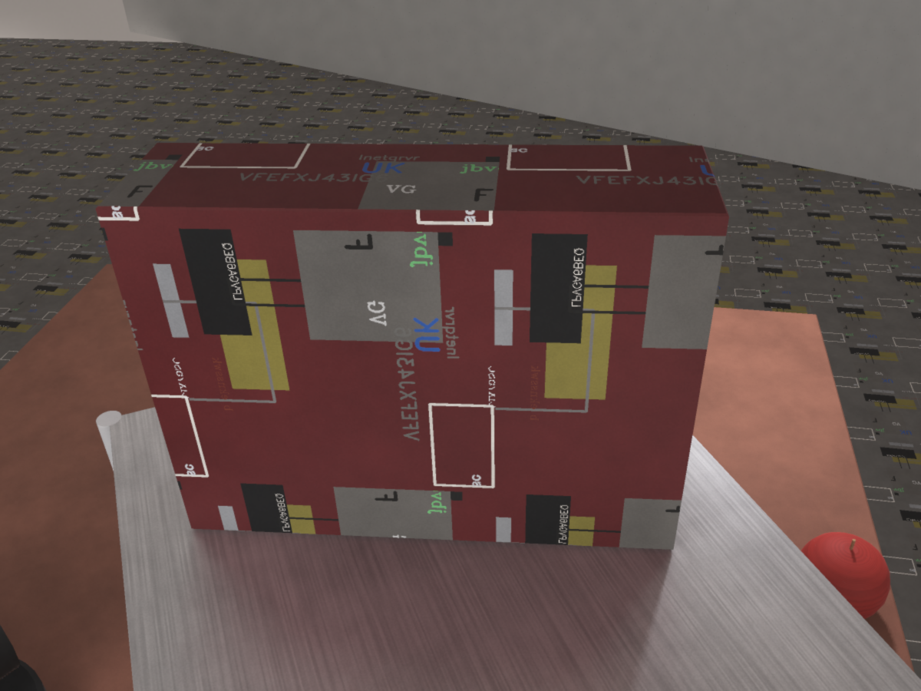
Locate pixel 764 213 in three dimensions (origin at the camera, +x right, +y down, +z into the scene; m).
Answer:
(1.043, -0.451, 2.974)

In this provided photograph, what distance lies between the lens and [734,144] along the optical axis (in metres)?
3.38

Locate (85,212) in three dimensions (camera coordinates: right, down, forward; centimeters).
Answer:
(-135.4, -48.1, 313.3)

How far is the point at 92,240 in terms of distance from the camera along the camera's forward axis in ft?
9.69

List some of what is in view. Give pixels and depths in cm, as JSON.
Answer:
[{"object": "box", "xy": [424, 334], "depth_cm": 34.5}]

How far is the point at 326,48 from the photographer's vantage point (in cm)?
429.1

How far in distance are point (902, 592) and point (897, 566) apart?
66mm

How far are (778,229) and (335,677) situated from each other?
110.51 inches

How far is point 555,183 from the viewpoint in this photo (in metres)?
0.33

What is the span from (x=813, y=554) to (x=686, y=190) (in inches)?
18.91

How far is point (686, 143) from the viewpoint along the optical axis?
11.430 ft

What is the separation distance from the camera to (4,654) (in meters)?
0.56

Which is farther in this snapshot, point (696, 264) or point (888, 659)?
point (888, 659)

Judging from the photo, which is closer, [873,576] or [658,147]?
[658,147]

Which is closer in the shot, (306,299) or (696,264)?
(696,264)

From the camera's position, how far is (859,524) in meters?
0.79

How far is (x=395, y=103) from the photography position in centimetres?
395.9

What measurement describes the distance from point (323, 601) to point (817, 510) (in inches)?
22.79
